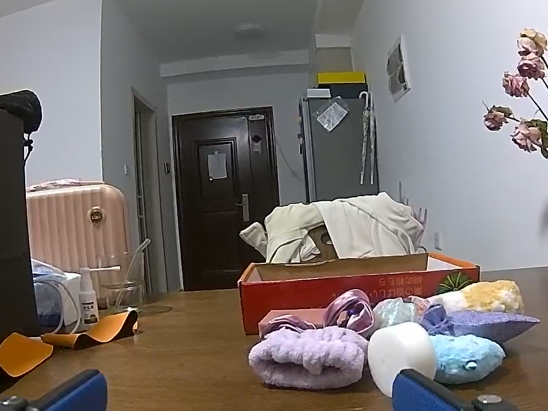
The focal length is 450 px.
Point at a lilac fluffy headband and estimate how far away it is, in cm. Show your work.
Position in the image: (305, 361)
Edge pixels: (248, 359), (366, 357)
Apparent size = √((366 - 248)² + (359 - 357)²) = 118 px
Actual size ≈ 10.6 cm
Depth = focal length · actual size / apparent size = 450 · 10.6 / 118 = 40.4 cm
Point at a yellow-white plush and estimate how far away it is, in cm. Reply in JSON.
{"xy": [490, 295], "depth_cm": 45.5}
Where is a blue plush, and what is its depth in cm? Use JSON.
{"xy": [469, 355], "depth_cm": 34.6}
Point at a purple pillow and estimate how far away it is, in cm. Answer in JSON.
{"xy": [487, 325], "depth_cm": 40.1}
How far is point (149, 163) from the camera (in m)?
4.395
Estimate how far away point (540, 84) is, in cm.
104.1
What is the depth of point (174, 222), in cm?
508.8
